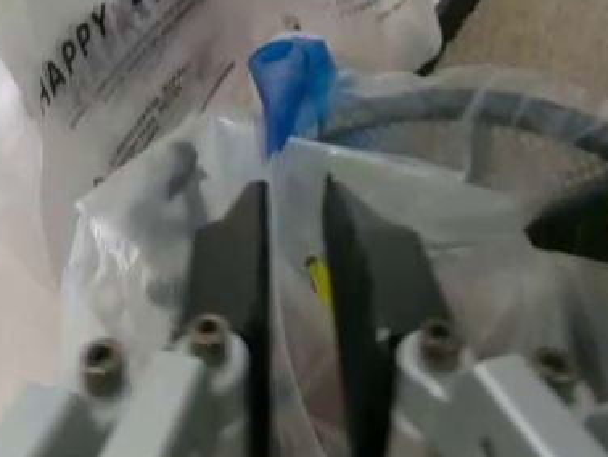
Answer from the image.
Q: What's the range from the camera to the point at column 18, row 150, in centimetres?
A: Around 29.4 cm.
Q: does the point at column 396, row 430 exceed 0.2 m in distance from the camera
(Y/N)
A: N
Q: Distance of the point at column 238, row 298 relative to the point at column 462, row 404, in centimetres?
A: 4.1 cm or so.
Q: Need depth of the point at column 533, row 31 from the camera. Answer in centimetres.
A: The camera is 62.0 cm from the point at column 533, row 31.
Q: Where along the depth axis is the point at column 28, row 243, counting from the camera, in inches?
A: 12.1 in.
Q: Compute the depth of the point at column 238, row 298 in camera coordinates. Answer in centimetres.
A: Close to 9.7 cm.
